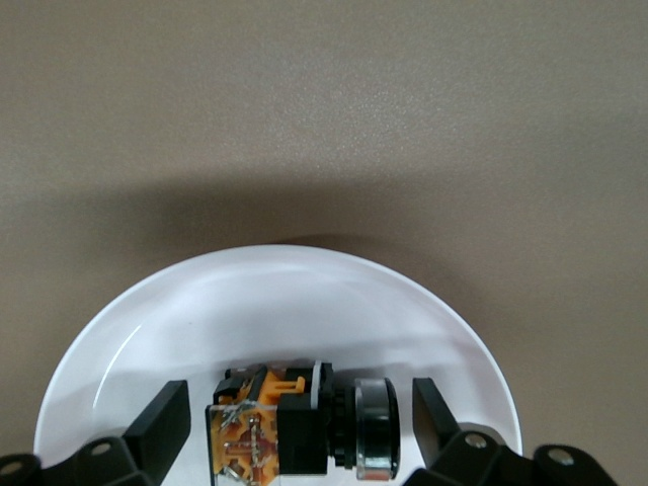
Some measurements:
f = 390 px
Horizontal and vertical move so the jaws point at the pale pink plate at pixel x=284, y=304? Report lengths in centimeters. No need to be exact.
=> left by 1, up by 4
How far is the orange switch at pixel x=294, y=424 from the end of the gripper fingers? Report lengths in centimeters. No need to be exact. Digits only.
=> 3
